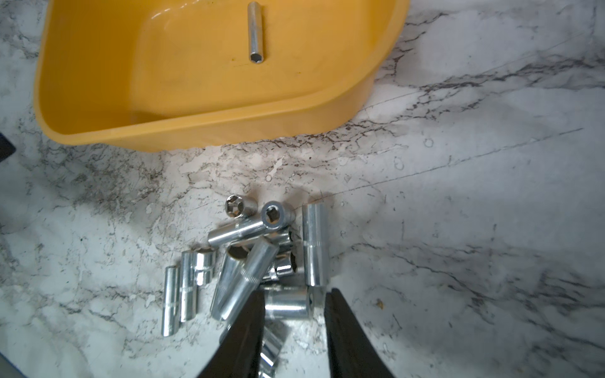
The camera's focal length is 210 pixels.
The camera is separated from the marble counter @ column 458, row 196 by 131 millimeters.
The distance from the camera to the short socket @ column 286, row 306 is 135 millimeters.
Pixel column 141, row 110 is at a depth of 206 millimeters.
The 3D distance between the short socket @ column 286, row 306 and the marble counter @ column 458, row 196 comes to 125 millimeters.
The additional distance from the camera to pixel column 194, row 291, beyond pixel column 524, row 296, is 46 millimeters.
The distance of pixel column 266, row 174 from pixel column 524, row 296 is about 170 millimeters.
